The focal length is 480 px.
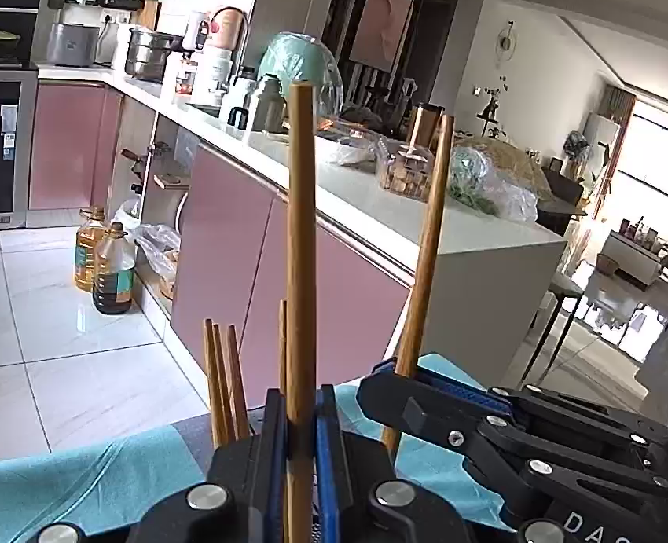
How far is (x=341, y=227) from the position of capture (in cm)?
86.4

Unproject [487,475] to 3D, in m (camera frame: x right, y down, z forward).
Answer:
(0.043, 0.056, 0.121)

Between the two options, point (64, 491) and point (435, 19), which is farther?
point (435, 19)

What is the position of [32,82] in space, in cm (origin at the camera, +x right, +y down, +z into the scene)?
(-127.5, -82.4, 167.3)

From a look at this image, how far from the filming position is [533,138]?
5237 millimetres

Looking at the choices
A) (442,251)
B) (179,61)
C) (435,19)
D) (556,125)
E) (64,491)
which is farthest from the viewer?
(556,125)

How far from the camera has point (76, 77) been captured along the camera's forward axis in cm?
179.1

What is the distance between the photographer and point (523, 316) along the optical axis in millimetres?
1105

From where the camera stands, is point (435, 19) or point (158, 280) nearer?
point (158, 280)

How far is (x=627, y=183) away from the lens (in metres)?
5.21

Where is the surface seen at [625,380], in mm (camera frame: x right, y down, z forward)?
(2033, 738, 2865)

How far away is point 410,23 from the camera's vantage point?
3.75m

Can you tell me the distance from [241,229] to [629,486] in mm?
1072

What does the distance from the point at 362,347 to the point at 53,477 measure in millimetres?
620

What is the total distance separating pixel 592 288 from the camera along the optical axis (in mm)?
3845

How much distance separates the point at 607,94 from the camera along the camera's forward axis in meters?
5.45

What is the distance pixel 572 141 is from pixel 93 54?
216.68 inches

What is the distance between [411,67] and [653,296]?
10.018 feet

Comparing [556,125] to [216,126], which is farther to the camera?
[556,125]

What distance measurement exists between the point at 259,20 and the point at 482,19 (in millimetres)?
3339

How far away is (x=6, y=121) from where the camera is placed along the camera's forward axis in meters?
1.67

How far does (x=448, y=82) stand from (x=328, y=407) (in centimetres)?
464.7

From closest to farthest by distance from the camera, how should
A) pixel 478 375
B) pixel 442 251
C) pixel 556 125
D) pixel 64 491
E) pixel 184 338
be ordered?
pixel 64 491 → pixel 442 251 → pixel 478 375 → pixel 184 338 → pixel 556 125
